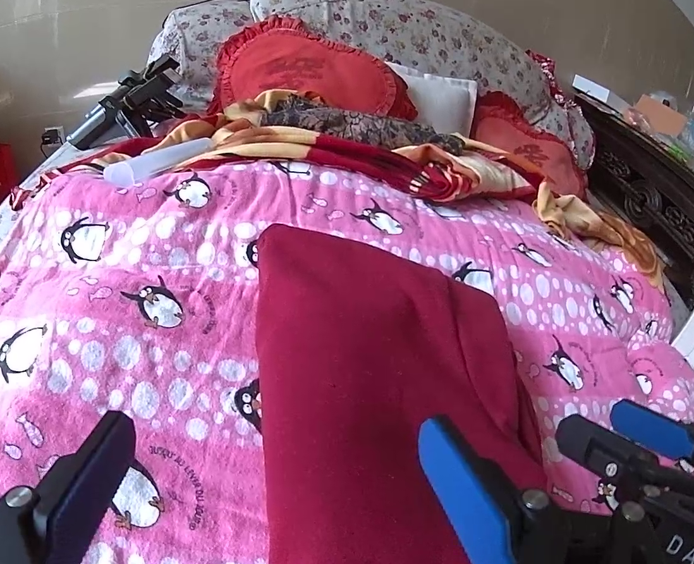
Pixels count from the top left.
(1) What's the camera depth reading for pixel (145, 442)?
[A] 63.2cm
[B] 42.6cm
[C] 19.4cm
[D] 28.8cm
Solution: C
(2) What's the spatial distance between pixel (145, 442) and pixel (159, 277)?
[A] 4.1cm
[B] 14.5cm
[C] 6.3cm
[D] 9.5cm
Solution: B
(3) Could you check which is nearer to the camera, pixel (216, 544) or pixel (122, 286)?
[A] pixel (122, 286)
[B] pixel (216, 544)
Solution: B
(4) Along the viewing direction, how far away is pixel (159, 277)?
[A] 60.9cm
[B] 13.9cm
[C] 29.1cm
Solution: C
(5) So how far away from us is pixel (164, 180) in this picture?
[A] 59.3cm
[B] 35.3cm
Solution: B
(6) Who is nearer to the camera, pixel (547, 509) or pixel (579, 257)?
[A] pixel (547, 509)
[B] pixel (579, 257)
Solution: A
